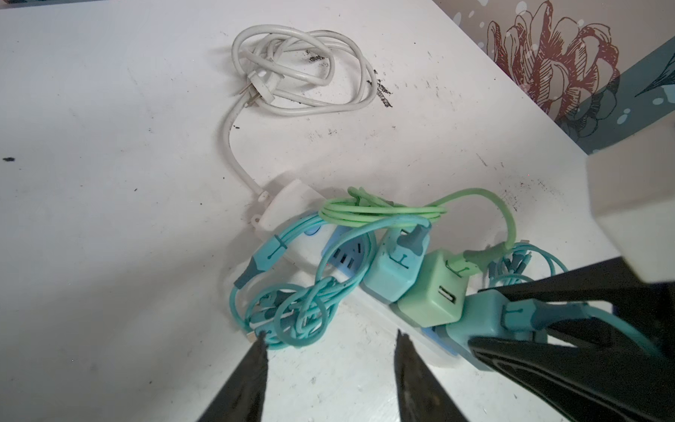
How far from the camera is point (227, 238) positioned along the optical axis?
0.663ft

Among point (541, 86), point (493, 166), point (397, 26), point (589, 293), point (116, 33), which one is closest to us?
point (589, 293)

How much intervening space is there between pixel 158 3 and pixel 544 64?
621 mm

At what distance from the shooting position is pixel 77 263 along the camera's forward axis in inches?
6.53

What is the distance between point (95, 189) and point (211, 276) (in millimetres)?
108

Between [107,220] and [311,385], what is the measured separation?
0.186 meters

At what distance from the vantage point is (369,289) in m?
0.172

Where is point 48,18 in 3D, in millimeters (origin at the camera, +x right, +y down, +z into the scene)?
(-278, -172, 229)

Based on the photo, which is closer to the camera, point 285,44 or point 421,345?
point 421,345

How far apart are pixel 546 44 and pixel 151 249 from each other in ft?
2.158

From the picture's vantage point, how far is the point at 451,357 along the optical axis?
0.190 m

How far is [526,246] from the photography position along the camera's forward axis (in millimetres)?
267

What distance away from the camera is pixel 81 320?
0.510ft

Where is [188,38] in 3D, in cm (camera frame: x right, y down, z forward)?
(-16.6, -17.9, 27.2)

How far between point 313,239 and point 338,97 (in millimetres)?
191

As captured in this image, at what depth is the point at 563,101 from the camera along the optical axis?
1.571 ft

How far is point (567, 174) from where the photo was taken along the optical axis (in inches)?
15.25

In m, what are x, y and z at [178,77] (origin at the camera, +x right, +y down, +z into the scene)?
(-0.162, -0.126, 0.247)

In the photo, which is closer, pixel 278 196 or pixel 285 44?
pixel 278 196

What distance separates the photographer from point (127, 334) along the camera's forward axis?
0.525 feet

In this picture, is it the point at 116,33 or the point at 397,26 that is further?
the point at 397,26

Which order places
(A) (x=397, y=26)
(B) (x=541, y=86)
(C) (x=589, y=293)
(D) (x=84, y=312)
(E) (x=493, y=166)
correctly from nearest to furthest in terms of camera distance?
(C) (x=589, y=293) < (D) (x=84, y=312) < (E) (x=493, y=166) < (A) (x=397, y=26) < (B) (x=541, y=86)

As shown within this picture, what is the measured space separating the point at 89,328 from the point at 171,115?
0.555 feet
